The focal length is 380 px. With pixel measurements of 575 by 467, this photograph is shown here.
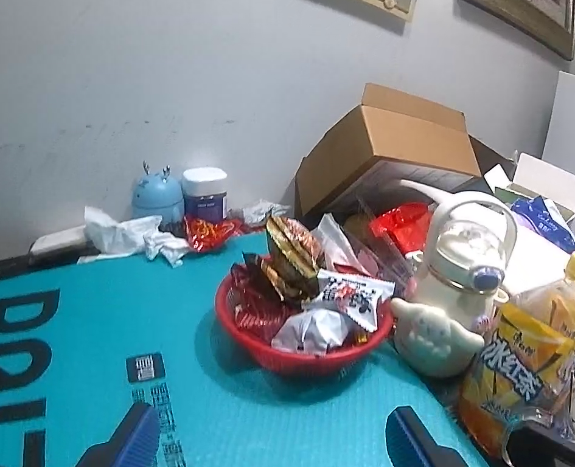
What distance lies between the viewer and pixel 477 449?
0.27 m

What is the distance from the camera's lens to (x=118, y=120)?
542 millimetres

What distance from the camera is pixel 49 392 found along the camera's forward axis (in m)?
0.29

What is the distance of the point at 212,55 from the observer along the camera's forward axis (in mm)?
556

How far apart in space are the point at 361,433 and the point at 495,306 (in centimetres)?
18.2

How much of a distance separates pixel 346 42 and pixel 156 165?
0.40 metres

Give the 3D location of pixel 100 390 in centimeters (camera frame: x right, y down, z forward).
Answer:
(-18.1, 14.4, 30.4)

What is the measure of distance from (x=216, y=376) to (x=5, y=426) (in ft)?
0.73

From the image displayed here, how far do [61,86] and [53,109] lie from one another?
0.129ft

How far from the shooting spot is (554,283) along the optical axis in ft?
0.86

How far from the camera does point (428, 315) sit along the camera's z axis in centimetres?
32.7

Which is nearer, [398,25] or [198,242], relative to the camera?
[198,242]

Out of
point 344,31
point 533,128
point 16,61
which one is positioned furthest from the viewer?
point 533,128

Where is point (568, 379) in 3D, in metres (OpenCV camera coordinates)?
(0.223, 0.099, 0.216)

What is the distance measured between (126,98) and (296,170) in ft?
1.09

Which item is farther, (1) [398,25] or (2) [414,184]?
(1) [398,25]

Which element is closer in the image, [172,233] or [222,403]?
[222,403]

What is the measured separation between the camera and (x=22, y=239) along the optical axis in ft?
1.76

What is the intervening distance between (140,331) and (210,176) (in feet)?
0.95

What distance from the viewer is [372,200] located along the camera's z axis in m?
0.63

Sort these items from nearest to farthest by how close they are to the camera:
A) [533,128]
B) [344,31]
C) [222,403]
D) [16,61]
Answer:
1. [222,403]
2. [16,61]
3. [344,31]
4. [533,128]

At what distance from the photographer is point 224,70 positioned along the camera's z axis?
57.5cm

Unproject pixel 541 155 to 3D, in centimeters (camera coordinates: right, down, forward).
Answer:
(78.4, -28.6, 96.1)
